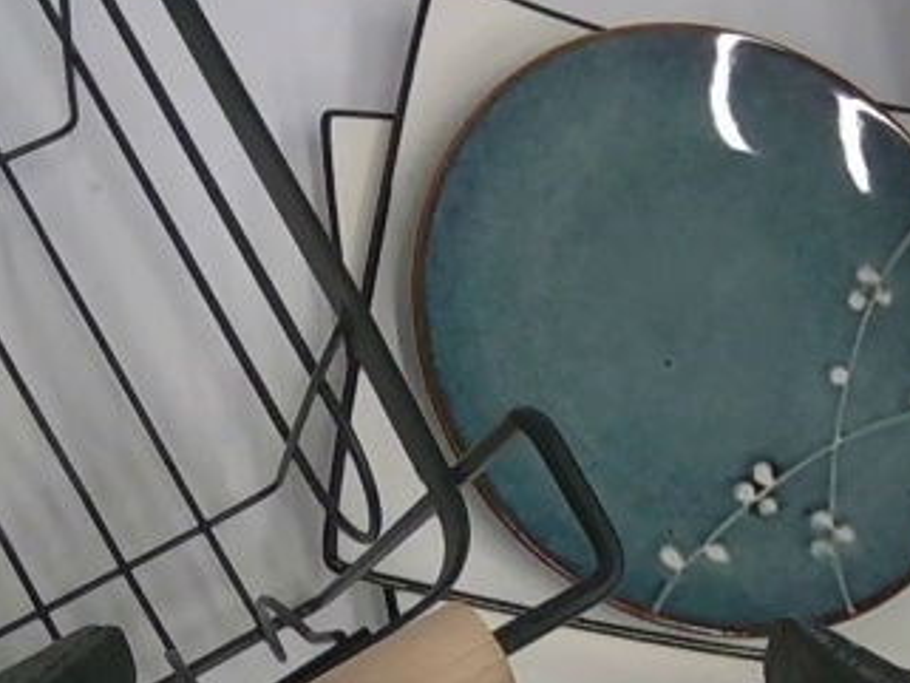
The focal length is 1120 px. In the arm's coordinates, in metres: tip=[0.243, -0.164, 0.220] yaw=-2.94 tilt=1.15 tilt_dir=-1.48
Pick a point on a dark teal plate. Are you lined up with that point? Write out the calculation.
Dark teal plate: at (690, 250)
Spot straight below the gripper: (418, 650)
Error right in the picture ≈ 0.130 m
Error up in the picture ≈ 0.162 m
Picture right, in the arm's axes = (cos(yaw), sin(yaw)) = (cos(-2.94), sin(-2.94)) = (-0.980, -0.200)
Picture up, in the arm's axes = (-sin(yaw), cos(yaw)) = (0.200, -0.980)
Move = error right × picture right + error up × picture up = 0.130 × (-0.980, -0.200) + 0.162 × (0.200, -0.980) = (-0.095, -0.185) m
Target = tip + move = (0.243, -0.164) + (-0.095, -0.185) = (0.148, -0.349) m
Distance to move = √((-0.095)² + (-0.185)²) = 0.208 m
Lined up (within 0.02 m)? 0.208 ≥ 0.02, so no
